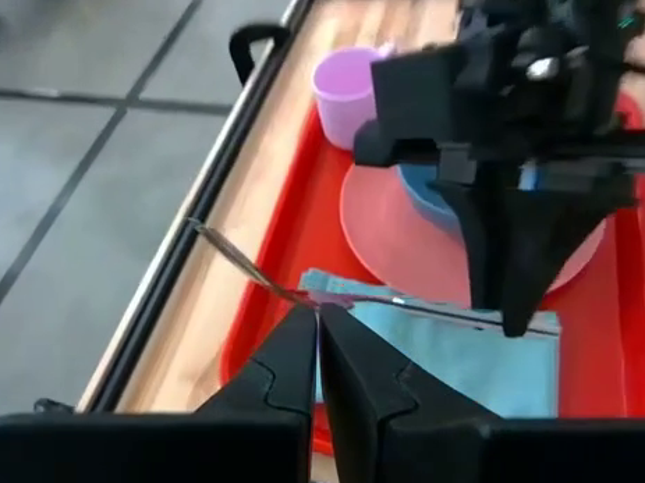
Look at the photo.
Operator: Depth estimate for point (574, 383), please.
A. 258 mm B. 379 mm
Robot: B.
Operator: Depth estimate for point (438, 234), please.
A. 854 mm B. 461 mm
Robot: B.
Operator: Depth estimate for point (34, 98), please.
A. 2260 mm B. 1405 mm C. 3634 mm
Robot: A.
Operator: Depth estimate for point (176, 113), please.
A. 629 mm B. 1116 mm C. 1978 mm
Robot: C.
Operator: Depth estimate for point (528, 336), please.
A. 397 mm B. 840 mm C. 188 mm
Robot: A.
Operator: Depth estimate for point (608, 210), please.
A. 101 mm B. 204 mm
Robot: B.
